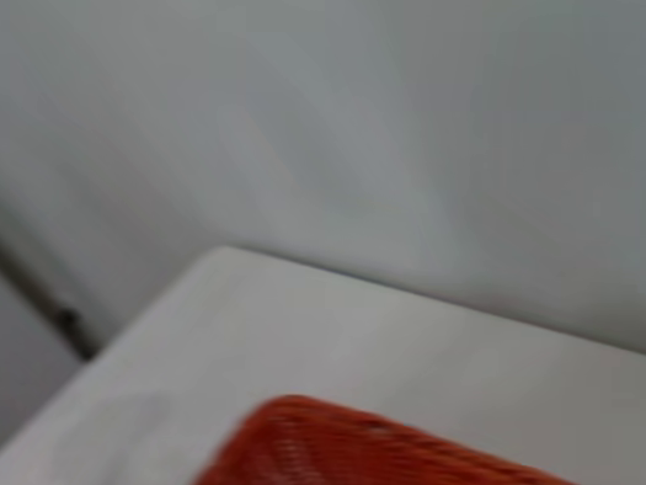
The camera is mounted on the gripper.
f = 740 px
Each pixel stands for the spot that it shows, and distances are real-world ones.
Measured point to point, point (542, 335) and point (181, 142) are thirty-seven centimetres apart.
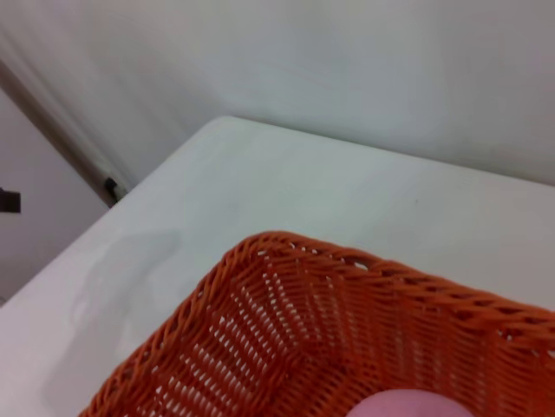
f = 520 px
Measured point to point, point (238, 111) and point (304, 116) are thirteen centimetres apart.
